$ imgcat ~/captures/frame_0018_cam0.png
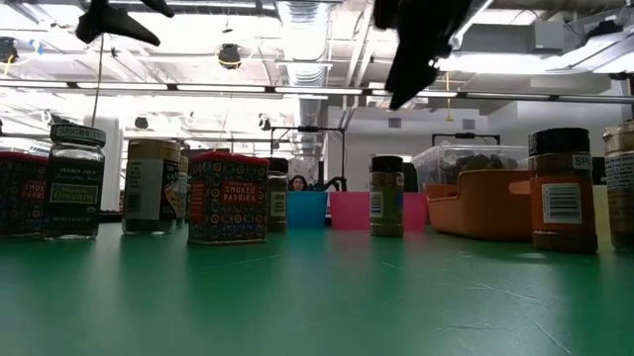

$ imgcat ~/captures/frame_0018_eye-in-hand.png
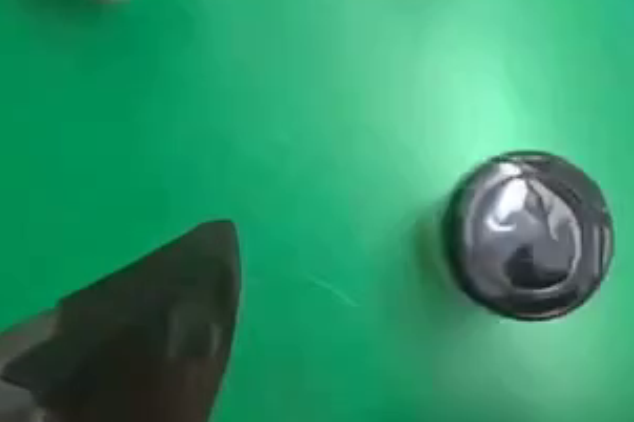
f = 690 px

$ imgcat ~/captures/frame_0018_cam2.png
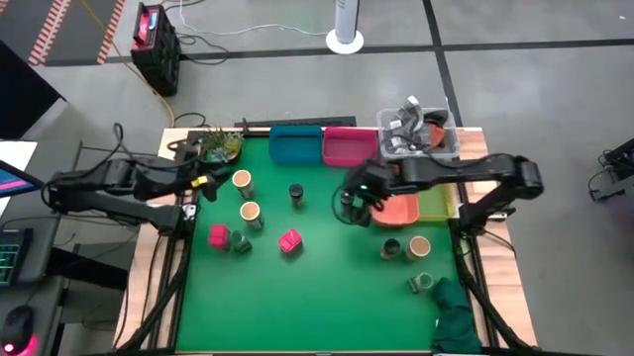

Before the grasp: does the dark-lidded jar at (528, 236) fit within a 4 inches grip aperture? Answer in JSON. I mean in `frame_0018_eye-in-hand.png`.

{"answer": true}

